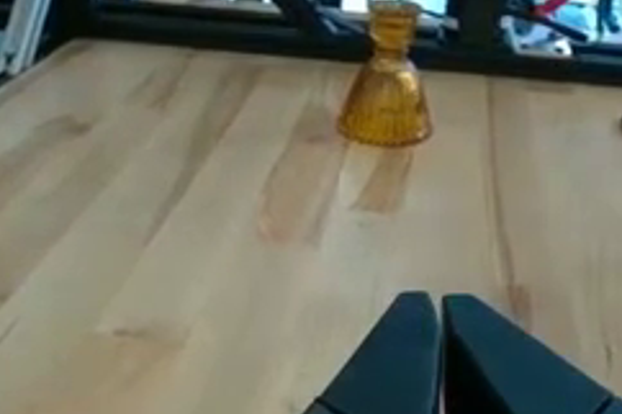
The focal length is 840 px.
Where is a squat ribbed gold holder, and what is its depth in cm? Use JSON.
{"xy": [384, 111], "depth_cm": 58.3}
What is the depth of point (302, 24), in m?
0.749
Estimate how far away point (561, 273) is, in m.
0.442
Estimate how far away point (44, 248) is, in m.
0.430
